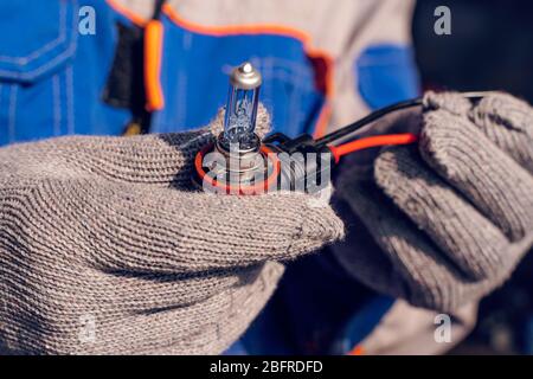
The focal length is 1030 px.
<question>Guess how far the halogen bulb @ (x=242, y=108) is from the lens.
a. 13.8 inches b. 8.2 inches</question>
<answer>a. 13.8 inches</answer>
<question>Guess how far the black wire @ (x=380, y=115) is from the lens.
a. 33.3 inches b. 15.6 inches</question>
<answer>b. 15.6 inches</answer>
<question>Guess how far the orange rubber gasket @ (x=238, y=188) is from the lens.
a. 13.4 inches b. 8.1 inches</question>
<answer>a. 13.4 inches</answer>
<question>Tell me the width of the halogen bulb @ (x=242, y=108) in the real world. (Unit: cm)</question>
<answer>1.0 centimetres</answer>
